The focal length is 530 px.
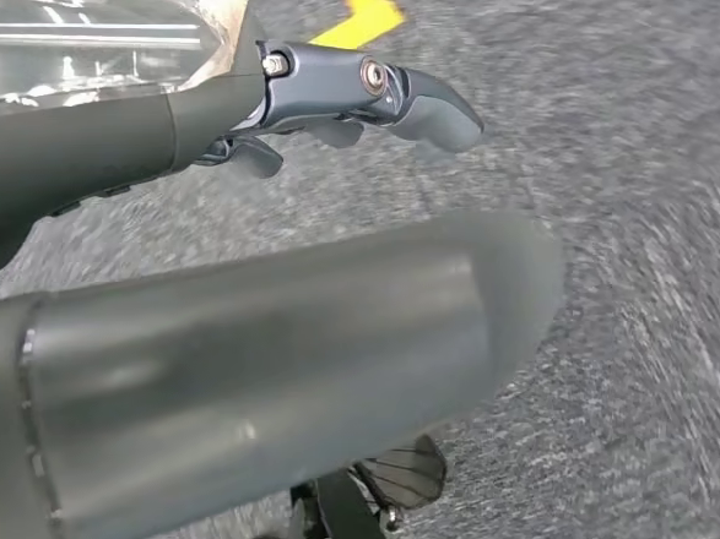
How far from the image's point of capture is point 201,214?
74.5 centimetres

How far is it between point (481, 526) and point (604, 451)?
0.17 m

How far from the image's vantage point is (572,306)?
65.6 centimetres

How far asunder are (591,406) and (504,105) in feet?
1.28

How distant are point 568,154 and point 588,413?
32.0cm

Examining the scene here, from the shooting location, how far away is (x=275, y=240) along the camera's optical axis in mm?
723

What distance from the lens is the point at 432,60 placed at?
70.6 cm

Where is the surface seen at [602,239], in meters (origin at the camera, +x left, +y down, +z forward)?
(-0.298, -0.037, 0.653)

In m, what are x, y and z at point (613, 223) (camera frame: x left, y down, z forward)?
(-0.311, -0.056, 0.650)

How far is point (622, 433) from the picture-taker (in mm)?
637

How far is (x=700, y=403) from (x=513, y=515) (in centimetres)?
25.7

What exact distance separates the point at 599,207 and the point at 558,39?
22.3 cm

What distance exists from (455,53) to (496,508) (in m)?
0.59

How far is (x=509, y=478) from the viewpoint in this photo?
653 mm

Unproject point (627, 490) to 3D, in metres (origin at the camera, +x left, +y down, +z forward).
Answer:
(-0.318, 0.264, 0.632)

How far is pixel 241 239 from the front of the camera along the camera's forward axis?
0.73 metres

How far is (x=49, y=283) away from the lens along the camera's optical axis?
779 millimetres

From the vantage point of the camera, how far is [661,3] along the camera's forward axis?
65.5 cm
